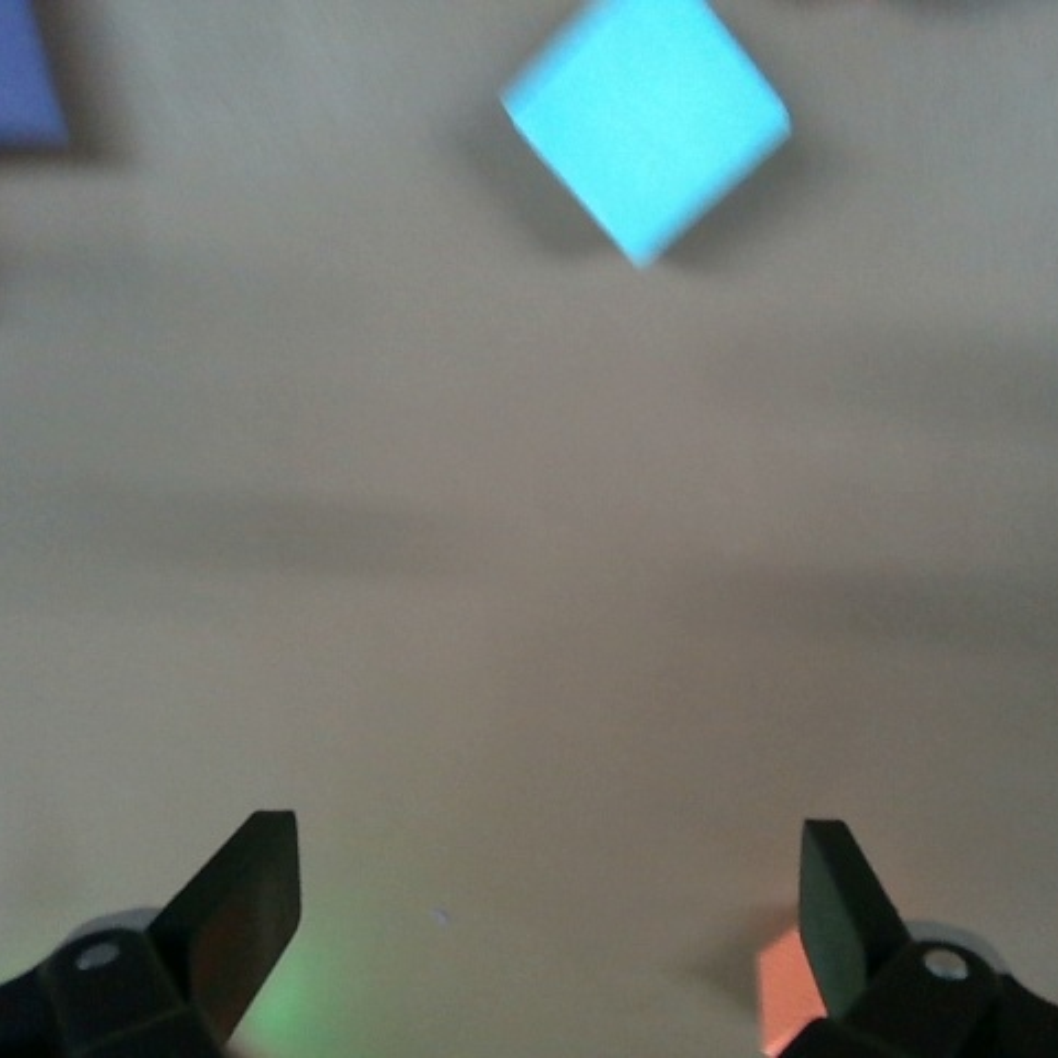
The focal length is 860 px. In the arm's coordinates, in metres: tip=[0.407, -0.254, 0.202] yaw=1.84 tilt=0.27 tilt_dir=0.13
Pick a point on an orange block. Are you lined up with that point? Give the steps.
Orange block: pixel (790, 1001)
Where the gripper would land: (597, 513)
Offset right in the image ≈ 0.093 m
Offset up in the image ≈ -0.253 m
Image right, in the arm's axes = (cos(yaw), sin(yaw)) = (cos(1.84), sin(1.84)) = (-0.266, 0.964)
Image up, in the arm's axes = (-sin(yaw), cos(yaw)) = (-0.964, -0.266)
Move = offset right × image right + offset up × image up = 0.093 × (-0.266, 0.964) + (-0.253) × (-0.964, -0.266) = (0.219, 0.157) m
New position = tip + move = (0.407, -0.254) + (0.219, 0.157) = (0.626, -0.097) m
Distance to move = √(0.219² + 0.157²) = 0.269 m
Lined up (within 0.02 m)? 0.269 ≥ 0.02, so no
